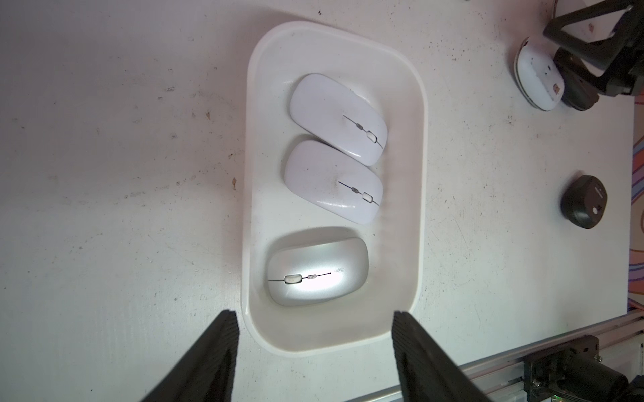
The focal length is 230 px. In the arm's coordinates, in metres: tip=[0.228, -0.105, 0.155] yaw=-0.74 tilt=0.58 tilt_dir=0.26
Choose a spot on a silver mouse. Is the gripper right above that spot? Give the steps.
Silver mouse: at (317, 271)
Where the gripper would land: (278, 255)
Offset right in the image ≈ 0.036 m
Offset up in the image ≈ -0.016 m
Image right, in the arm's axes = (cos(yaw), sin(yaw)) = (cos(-0.74), sin(-0.74)) = (0.738, -0.674)
Image up, in the arm's axes = (-sin(yaw), cos(yaw)) = (0.674, 0.738)
Move = offset right · image right + offset up · image up = 0.036 · (0.738, -0.674) + (-0.016) · (0.674, 0.738) = (0.016, -0.036) m
New position = tip + move = (0.228, -0.105) + (0.016, -0.036) = (0.244, -0.141) m
Length of the move = √(0.016² + (-0.036)²) = 0.039 m
Lined up (within 0.02 m)? 0.039 ≥ 0.02, so no
